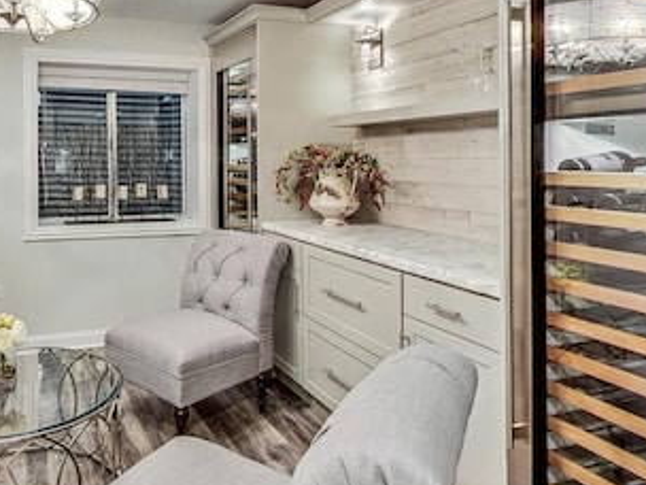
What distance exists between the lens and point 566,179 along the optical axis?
1742mm

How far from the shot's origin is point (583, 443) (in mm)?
1808

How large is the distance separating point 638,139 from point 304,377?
6.91 feet

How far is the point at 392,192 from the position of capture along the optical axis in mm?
3534

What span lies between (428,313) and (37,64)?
113 inches

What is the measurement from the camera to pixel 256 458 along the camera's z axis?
104 inches

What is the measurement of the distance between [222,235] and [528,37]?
2.00m

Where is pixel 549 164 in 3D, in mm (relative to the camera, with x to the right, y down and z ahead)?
(597, -226, 1776)

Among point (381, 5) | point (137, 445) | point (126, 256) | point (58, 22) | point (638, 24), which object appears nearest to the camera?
point (638, 24)

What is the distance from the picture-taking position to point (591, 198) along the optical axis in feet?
5.61

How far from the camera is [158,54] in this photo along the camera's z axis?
3799 millimetres

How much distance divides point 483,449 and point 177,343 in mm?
1299

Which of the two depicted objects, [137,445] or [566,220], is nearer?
[566,220]

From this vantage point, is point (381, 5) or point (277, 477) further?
point (381, 5)

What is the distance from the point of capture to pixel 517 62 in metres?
1.77

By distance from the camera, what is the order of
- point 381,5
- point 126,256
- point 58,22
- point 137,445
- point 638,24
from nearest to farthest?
point 638,24 < point 58,22 < point 137,445 < point 381,5 < point 126,256

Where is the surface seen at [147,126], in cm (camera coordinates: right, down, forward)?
(-126, -83, 392)

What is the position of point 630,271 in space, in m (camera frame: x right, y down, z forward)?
(0.72, 0.06, 1.64)

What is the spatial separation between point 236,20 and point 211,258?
1.55 m

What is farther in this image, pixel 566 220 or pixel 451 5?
pixel 451 5

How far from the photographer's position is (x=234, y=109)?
384 centimetres

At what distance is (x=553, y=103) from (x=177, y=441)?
143cm

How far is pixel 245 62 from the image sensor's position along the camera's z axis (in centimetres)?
362
